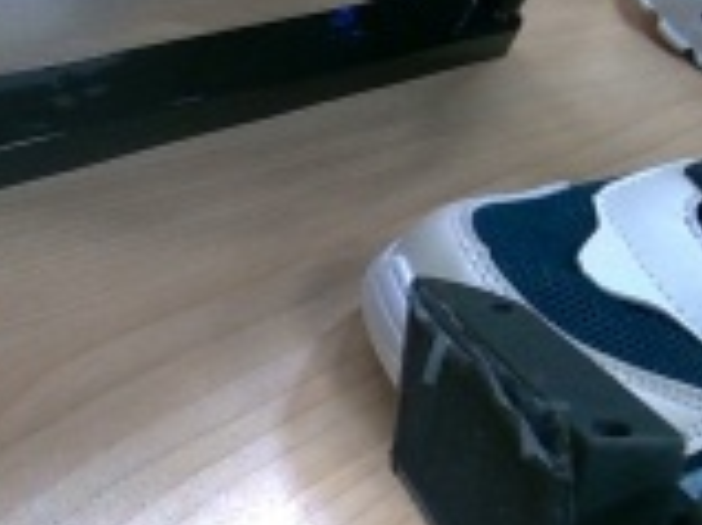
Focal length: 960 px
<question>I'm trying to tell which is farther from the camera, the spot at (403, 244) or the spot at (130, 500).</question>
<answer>The spot at (403, 244) lies farther out.</answer>
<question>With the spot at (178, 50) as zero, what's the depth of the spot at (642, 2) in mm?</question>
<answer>The spot at (642, 2) is farther by 161 mm.</answer>
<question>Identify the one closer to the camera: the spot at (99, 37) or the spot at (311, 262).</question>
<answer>The spot at (311, 262) is nearer the lens.</answer>
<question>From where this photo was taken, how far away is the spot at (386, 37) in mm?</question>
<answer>I'd estimate 335 mm.</answer>
